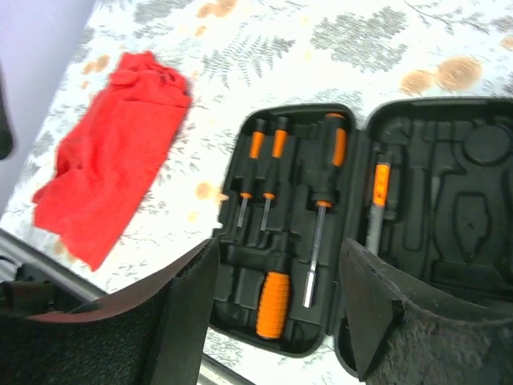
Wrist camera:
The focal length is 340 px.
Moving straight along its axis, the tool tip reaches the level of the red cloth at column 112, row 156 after 29.5 cm.
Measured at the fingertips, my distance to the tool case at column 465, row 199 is 21.4 cm.
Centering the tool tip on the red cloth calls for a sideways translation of 25.0 cm to the left.
